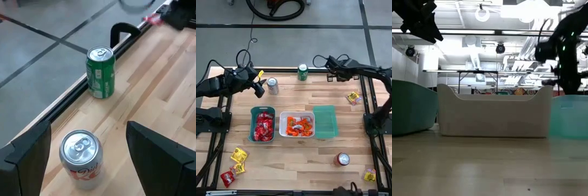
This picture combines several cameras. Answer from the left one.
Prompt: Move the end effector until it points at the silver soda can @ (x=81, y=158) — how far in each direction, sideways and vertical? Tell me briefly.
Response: Shift 1 millimeter left and 101 millimeters down.

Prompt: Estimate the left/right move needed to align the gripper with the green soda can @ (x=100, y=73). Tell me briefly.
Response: Probably 45 millimeters right.

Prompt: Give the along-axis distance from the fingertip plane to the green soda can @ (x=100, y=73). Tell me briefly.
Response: Around 276 millimeters to go.

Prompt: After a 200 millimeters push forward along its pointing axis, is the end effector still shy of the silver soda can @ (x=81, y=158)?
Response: nope

